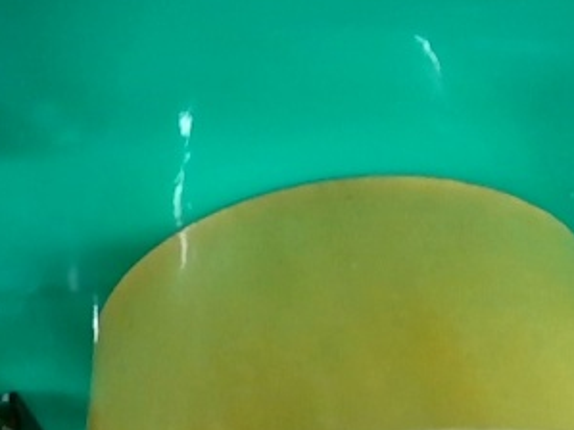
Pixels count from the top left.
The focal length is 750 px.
### Estimate depth: point 273,321. A rough figure will do.
around 11 cm

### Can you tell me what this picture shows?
It's a close-up of a glossy surface with a large, rounded shape on it in a contrasting colour, and a small dark object peeking in at the bottom-left corner.

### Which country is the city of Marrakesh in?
Marrakesh is in Morocco.

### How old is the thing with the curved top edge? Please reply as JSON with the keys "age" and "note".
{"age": null, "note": "The photo doesn't show how old it is."}

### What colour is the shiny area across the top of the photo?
Teal green

### Please verify whether the lens is less than 5 cm from the tape seen at 382,315. Reply YES or NO.
NO

### From where this photo was taken, how far away is point 480,160? A rough figure will do.
around 13 cm

